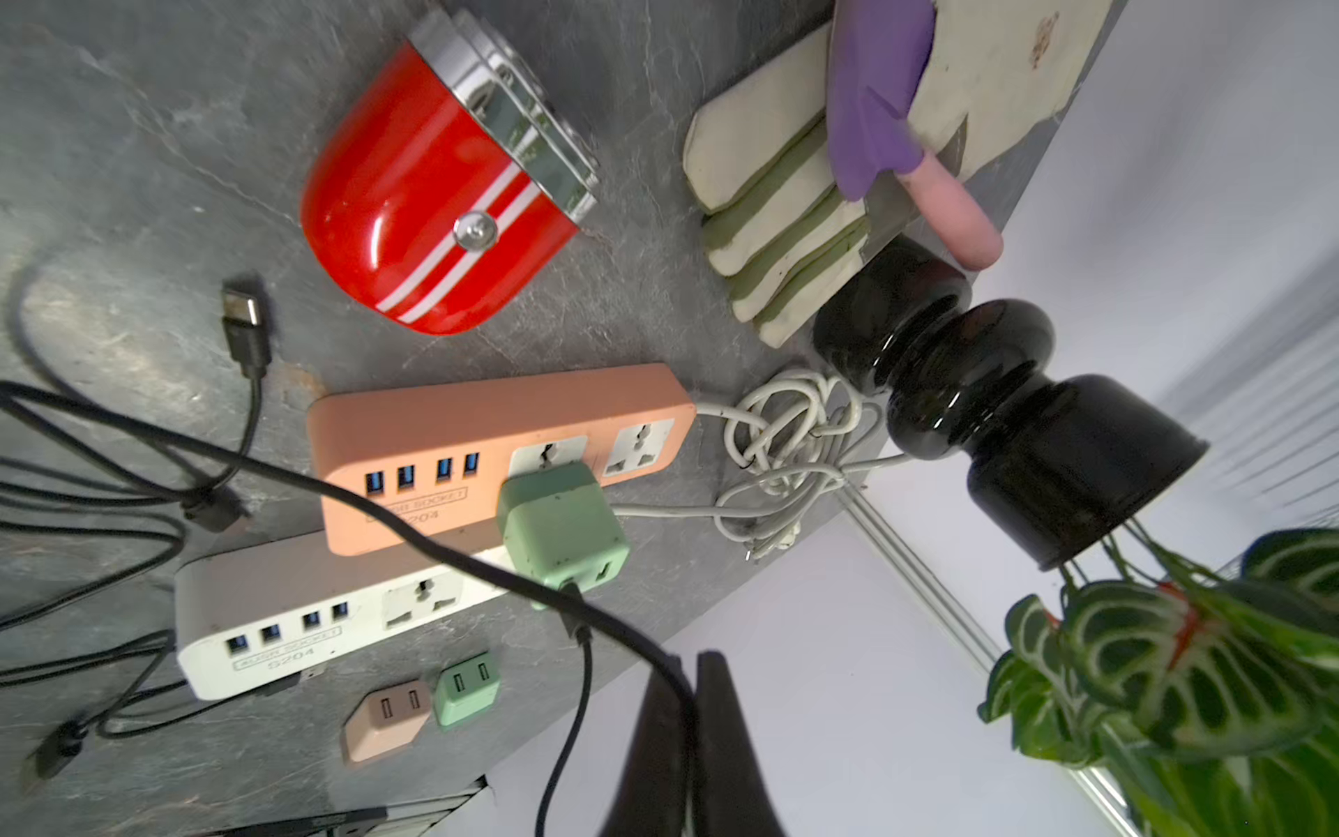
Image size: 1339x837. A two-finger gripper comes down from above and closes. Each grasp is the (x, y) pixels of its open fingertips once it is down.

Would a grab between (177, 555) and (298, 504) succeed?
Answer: No

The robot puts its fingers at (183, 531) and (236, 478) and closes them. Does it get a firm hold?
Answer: Yes

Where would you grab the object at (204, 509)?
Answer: [[156, 531], [259, 480]]

